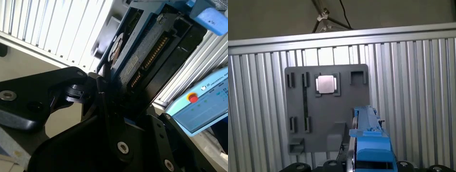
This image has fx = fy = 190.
From the lens, the surface at (263,103) is about 19 in away.
The ribbed metal table at (437,96) lies at roughly 18 in from the camera.
The distance between the lens and the surface at (333,137) is 13 in.
Seen from the camera, the disk at (350,163) lies at a depth of 4 in.
